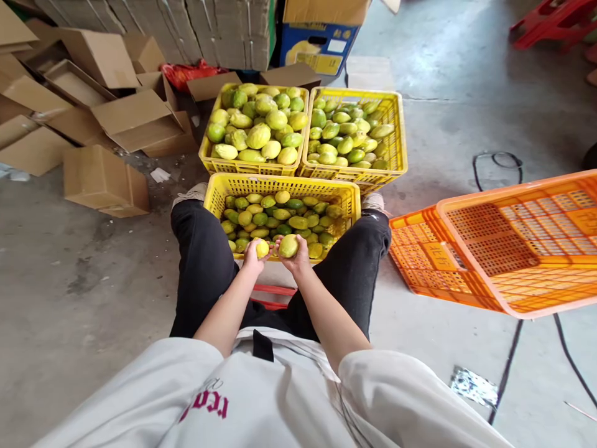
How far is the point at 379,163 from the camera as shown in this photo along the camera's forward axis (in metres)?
0.780

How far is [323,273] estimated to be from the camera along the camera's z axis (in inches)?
18.25

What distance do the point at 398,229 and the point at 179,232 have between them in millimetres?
754

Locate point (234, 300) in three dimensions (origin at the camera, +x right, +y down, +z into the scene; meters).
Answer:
(-0.124, 0.197, 0.357)

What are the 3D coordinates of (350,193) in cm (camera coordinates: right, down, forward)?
(16.3, -13.5, 68.5)

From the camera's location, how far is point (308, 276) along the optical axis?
0.446 metres

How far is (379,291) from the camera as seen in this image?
84.1 centimetres

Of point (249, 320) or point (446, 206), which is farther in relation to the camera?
point (446, 206)

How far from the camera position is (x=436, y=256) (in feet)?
2.348

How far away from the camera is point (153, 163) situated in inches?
33.38

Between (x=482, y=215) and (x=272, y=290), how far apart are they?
3.386ft

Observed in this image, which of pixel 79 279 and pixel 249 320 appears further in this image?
pixel 79 279

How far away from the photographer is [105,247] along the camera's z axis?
2.338ft

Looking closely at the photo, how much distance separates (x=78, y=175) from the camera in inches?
20.87

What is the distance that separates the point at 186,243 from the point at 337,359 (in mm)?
371

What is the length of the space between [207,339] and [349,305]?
0.873 feet

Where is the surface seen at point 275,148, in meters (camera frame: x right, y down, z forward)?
(-0.076, -0.314, 0.606)

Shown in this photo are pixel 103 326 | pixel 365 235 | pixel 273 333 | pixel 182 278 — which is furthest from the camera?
pixel 103 326

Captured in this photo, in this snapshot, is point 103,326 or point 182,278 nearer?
point 182,278

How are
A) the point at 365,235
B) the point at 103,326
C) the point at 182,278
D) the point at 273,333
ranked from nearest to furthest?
1. the point at 273,333
2. the point at 182,278
3. the point at 365,235
4. the point at 103,326

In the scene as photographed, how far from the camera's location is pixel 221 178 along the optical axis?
62.3 cm

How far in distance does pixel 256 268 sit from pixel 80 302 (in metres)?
0.876

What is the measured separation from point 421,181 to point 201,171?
105.8cm
